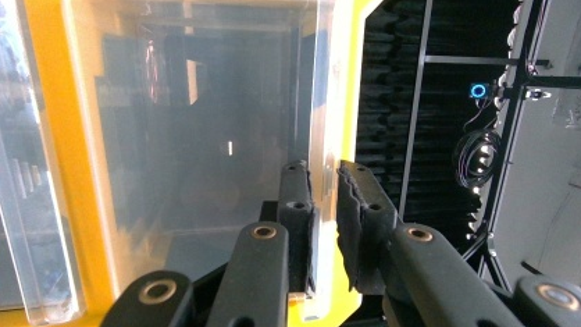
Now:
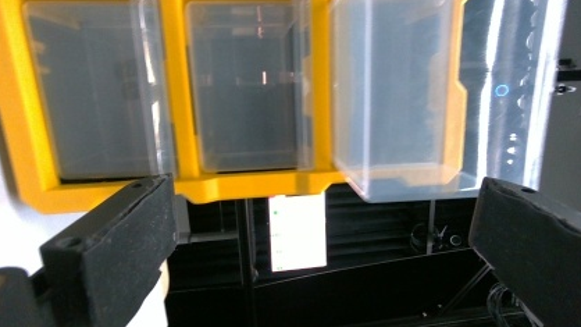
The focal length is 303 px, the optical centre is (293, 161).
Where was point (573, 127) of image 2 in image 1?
[545, 127]
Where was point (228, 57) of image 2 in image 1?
out of view
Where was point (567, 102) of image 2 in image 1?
[542, 102]
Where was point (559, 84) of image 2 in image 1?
[534, 89]
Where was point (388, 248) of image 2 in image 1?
hidden
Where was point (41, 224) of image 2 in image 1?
out of view
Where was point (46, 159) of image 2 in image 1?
out of view
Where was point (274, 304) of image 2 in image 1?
hidden
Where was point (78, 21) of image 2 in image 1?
out of view
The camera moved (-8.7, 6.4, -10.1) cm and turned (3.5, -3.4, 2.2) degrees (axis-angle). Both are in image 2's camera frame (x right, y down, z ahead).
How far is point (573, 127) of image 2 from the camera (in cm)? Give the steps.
Match in image 1: (545, 127)
Lens distortion: small
Without the rotation = (545, 127) rotated by (-3.5, 3.4, -2.2) degrees = (574, 134)
Disparity in y = 134 - 127 = 7 px, too small to triangulate
Estimated depth ≈ 244.2 cm
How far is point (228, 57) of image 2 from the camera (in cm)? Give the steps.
Match in image 1: out of view, so can't triangulate
Estimated depth ≈ 20.0 cm
